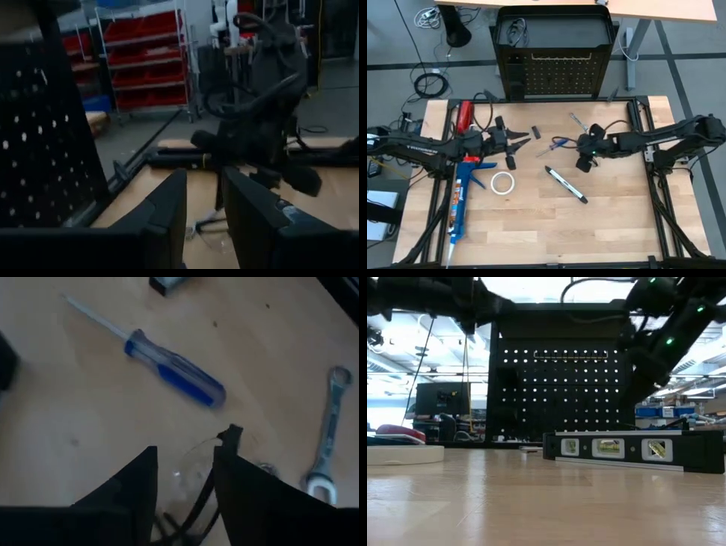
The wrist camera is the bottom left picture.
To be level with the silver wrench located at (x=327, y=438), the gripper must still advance 3.9 in.
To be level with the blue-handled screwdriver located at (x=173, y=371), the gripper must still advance 4.3 in.
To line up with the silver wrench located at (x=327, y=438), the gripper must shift right.
